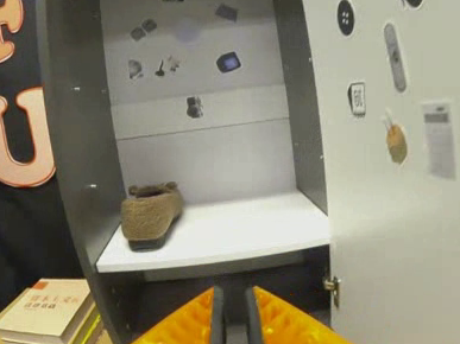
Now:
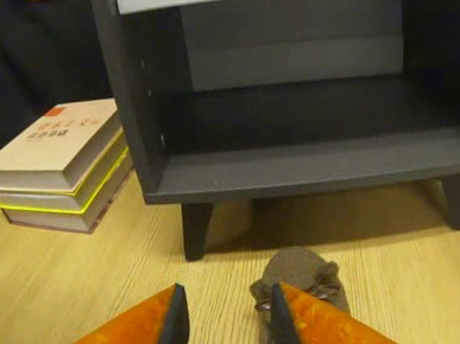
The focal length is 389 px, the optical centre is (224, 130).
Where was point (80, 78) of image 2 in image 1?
[54, 255]
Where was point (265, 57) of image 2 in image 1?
hidden
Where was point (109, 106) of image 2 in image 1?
[84, 287]
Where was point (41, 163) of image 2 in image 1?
[40, 328]
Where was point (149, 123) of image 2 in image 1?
[116, 314]
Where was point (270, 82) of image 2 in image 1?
[202, 272]
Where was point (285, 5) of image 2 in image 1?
hidden
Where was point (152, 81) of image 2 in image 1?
[118, 295]
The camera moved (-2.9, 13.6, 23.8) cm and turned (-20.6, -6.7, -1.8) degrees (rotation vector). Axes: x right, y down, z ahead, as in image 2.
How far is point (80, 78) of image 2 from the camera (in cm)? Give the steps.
In image 1: (54, 255)
Lens distortion: too large to triangulate
Depth by eye ≈ 85.1 cm
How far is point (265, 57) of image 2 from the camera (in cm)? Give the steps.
In image 1: hidden, so can't triangulate
Depth by eye ≈ 58.0 cm
